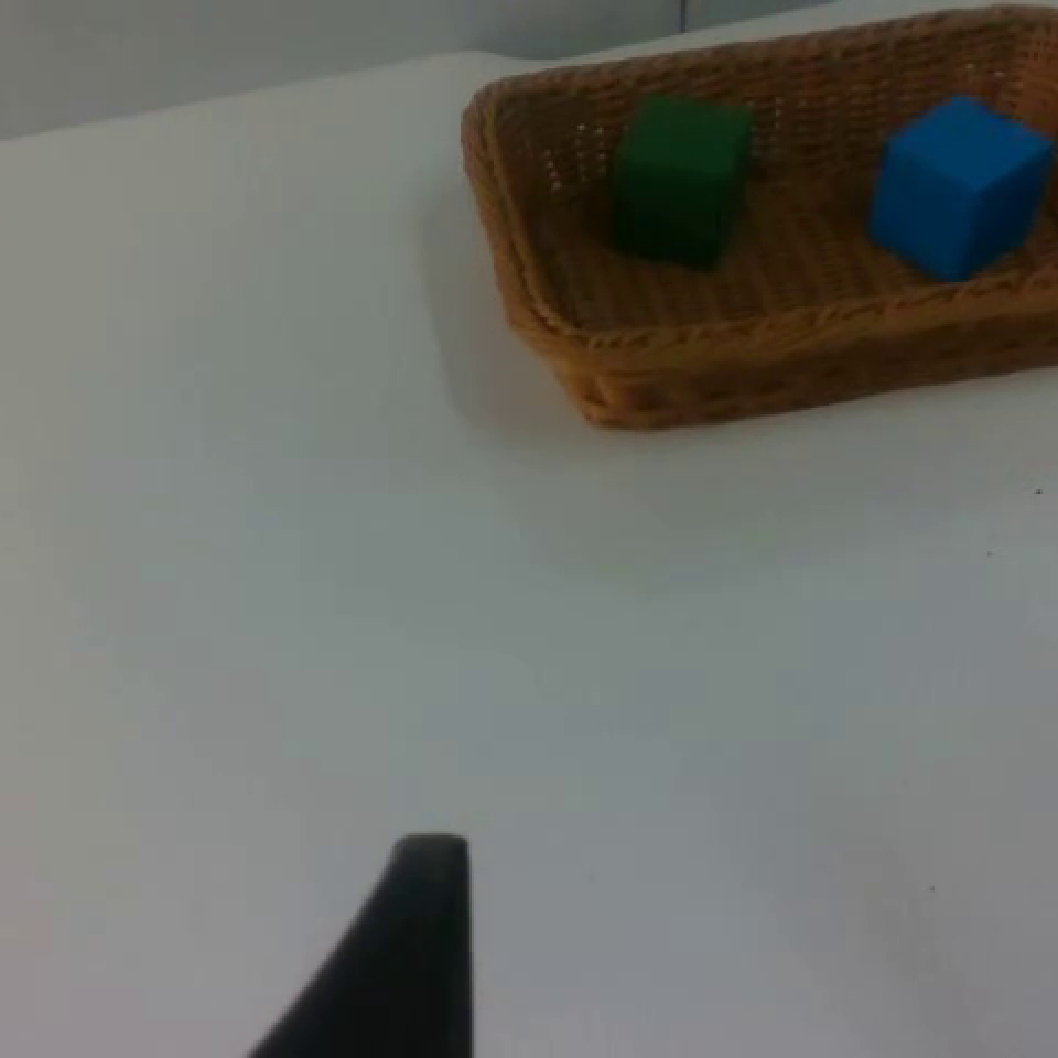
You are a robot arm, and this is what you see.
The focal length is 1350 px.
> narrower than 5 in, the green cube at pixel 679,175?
Yep.
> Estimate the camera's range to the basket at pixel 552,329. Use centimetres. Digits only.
49.6
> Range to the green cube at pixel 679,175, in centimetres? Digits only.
56.4
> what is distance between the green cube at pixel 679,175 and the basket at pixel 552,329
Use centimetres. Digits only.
11.6
